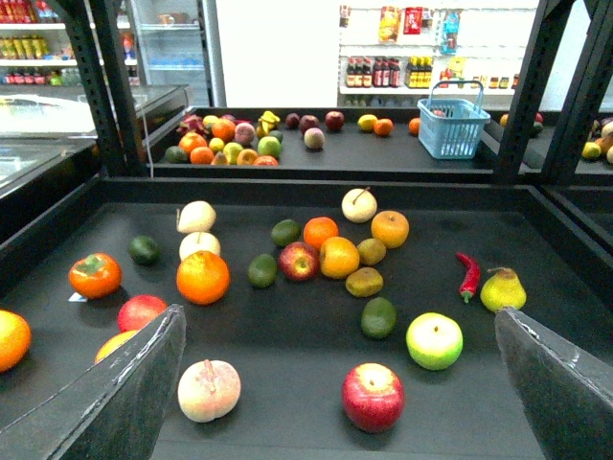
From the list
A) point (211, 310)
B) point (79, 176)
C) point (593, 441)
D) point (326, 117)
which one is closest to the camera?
point (593, 441)

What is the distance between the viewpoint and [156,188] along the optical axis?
3.402 feet

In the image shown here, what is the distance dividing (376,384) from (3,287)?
728 millimetres

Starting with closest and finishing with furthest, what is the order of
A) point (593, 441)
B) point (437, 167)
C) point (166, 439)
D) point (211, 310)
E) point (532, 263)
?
point (593, 441) → point (166, 439) → point (211, 310) → point (532, 263) → point (437, 167)

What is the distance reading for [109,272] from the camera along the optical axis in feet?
2.35

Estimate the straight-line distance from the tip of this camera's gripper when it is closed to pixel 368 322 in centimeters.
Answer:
55.8

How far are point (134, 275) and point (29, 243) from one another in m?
0.24

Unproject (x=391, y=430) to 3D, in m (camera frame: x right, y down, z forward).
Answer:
(0.113, 0.262, 0.507)

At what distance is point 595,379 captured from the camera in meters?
0.07

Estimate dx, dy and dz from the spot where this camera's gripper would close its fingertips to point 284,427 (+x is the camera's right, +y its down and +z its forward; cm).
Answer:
(-3.7, 23.8, 41.1)

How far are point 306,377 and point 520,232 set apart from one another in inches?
27.10

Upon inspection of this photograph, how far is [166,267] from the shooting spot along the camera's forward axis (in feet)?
2.68

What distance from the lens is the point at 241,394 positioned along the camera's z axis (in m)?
0.56

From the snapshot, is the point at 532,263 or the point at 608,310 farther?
the point at 532,263

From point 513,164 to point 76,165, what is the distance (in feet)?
3.87

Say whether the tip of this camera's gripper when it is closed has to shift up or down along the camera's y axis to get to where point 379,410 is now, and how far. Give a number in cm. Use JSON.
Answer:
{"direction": "down", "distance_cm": 19.9}

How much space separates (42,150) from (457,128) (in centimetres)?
126.9

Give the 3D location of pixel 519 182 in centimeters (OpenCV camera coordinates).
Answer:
(61.7, -15.1, 109.7)

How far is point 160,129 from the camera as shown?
4.905ft

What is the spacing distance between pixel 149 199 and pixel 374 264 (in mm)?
642

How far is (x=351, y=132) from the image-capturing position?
1648 millimetres

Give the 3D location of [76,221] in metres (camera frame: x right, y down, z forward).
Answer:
(-0.575, -0.032, 0.945)

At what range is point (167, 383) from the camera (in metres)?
0.09

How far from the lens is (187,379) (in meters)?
0.50

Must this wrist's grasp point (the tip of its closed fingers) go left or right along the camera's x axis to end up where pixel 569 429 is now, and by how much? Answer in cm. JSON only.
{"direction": "right", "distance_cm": 4.5}

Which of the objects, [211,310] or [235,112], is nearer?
[211,310]

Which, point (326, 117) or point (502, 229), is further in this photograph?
point (326, 117)
